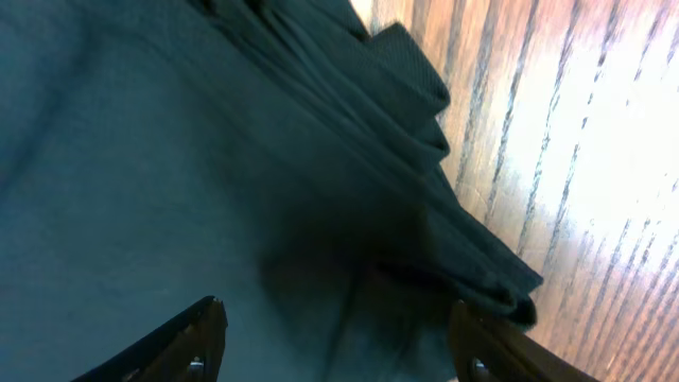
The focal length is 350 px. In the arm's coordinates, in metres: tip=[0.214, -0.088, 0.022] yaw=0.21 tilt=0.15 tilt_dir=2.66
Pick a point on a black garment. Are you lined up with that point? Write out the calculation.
Black garment: pixel (225, 148)
Going straight down, the gripper lands at: (344, 268)
Error right in the image ≈ -0.037 m
Error up in the image ≈ 0.041 m
Image right, in the arm's axes = (cos(yaw), sin(yaw)) = (cos(0.21), sin(0.21)) = (0.978, 0.208)
Image up, in the arm's axes = (-sin(yaw), cos(yaw)) = (-0.208, 0.978)
Move = error right × image right + error up × image up = -0.037 × (0.978, 0.208) + 0.041 × (-0.208, 0.978) = (-0.045, 0.032) m
New position = tip + move = (0.214, -0.088) + (-0.045, 0.032) = (0.169, -0.056) m
Distance to move = √((-0.045)² + 0.032²) = 0.055 m
Lined up (within 0.02 m)? 0.055 ≥ 0.02, so no
